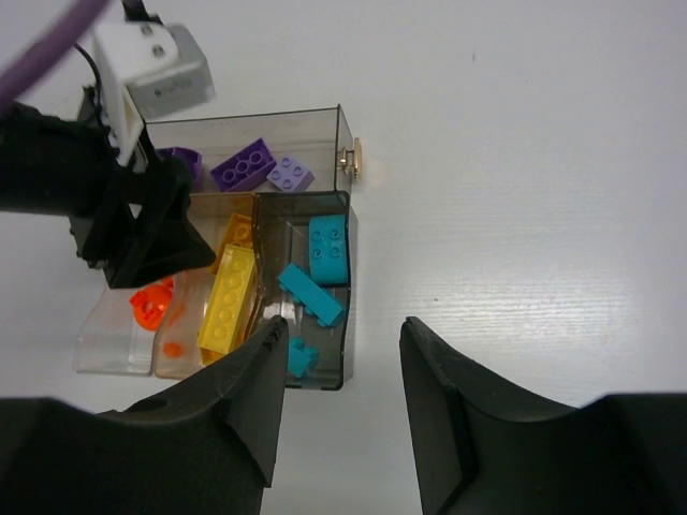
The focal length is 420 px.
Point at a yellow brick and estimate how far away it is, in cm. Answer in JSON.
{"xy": [230, 297], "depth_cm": 38.1}
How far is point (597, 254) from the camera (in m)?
0.362
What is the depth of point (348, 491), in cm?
36.2
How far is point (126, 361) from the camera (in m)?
0.423
